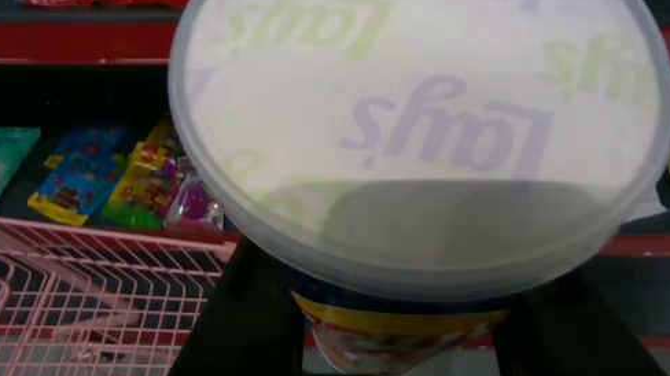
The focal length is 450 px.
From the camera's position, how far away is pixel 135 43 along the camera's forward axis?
0.453 m

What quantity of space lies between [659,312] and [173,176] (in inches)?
46.33

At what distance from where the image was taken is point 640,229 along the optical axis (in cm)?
73.2

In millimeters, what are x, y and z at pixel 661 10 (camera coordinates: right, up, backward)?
(334, 182, -430)

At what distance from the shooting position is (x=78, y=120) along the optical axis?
0.943 m

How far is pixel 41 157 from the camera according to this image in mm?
900

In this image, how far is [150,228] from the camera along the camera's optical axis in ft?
2.523

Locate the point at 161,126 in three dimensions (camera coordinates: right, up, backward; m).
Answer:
(-0.342, 0.121, -0.902)

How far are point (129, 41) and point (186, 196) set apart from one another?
14.89 inches

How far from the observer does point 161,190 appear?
809 mm

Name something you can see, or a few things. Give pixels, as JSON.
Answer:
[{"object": "yellow-banded chip canister", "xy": [419, 107]}, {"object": "pink cart", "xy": [84, 227]}]

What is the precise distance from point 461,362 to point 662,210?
1.950 ft

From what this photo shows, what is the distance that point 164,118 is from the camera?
911 millimetres

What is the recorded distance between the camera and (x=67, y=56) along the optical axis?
0.462 meters

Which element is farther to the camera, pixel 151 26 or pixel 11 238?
pixel 11 238

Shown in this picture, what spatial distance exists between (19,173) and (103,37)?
22.83 inches
